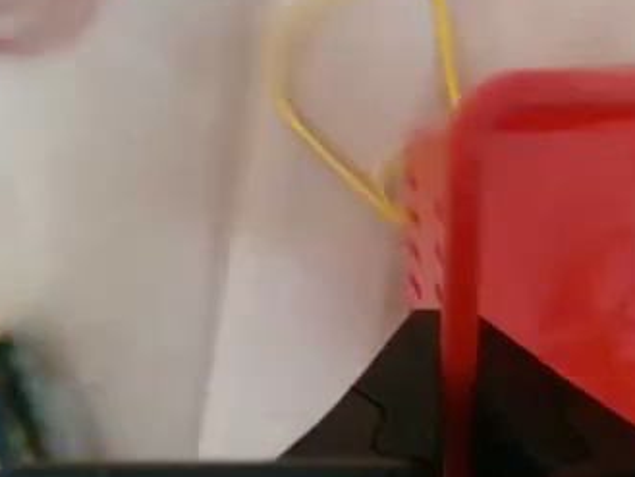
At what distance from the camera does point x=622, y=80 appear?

0.173m

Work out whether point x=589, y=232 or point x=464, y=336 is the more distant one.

point x=589, y=232

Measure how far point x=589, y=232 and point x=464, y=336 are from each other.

0.090m

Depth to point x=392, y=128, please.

0.173m

